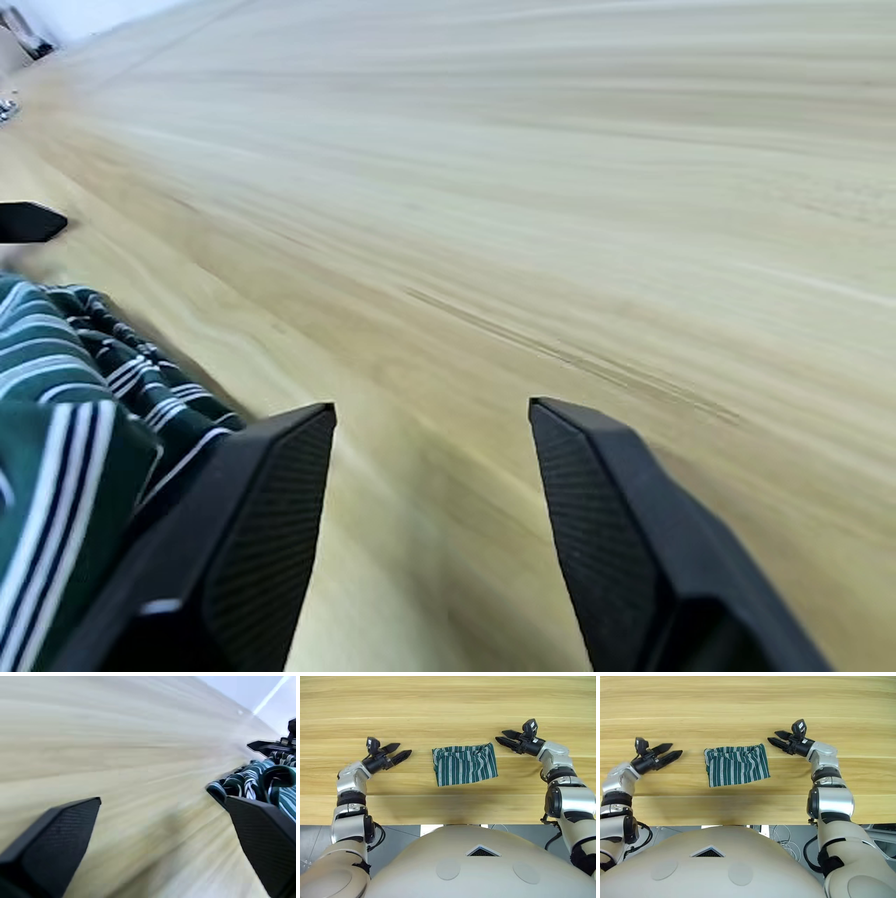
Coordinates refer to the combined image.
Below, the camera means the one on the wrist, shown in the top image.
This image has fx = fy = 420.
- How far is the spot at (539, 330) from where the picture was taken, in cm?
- Around 14.6 cm.
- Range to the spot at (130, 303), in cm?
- Somewhere near 22.7 cm.
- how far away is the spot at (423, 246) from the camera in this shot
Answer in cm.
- Roughly 18.9 cm.
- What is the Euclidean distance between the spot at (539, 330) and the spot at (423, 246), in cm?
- I'd say 7.3 cm.
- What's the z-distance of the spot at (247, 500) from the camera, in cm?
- 6.1 cm.
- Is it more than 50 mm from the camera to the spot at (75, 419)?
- yes
